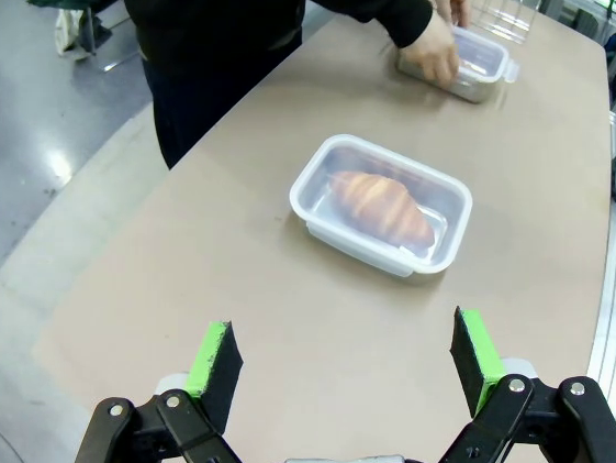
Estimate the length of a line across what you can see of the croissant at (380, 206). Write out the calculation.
Actual size ≈ 13.5 cm
Edges: (331, 185), (431, 229)
Size in pixels = √((431 - 331)² + (229 - 185)²) = 109 px
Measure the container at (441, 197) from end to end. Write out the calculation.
Actual size ≈ 19.9 cm
Edges: (300, 172), (460, 242)
Size in pixels = √((460 - 300)² + (242 - 172)²) = 175 px
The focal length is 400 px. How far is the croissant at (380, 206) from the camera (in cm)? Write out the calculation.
Depth = focal length · actual size / size in pixels = 400 · 13.5 / 109 = 49.5 cm
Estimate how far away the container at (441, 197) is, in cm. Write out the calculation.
Depth = focal length · actual size / size in pixels = 400 · 19.9 / 175 = 45.5 cm
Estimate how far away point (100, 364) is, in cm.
36.1
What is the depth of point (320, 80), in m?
0.63
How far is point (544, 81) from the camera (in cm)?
69.5
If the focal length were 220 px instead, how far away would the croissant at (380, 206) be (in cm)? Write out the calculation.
Depth = focal length · actual size / size in pixels = 220 · 13.5 / 109 = 27.2 cm
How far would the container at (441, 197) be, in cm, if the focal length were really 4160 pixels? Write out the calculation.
Depth = focal length · actual size / size in pixels = 4160 · 19.9 / 175 = 473.1 cm
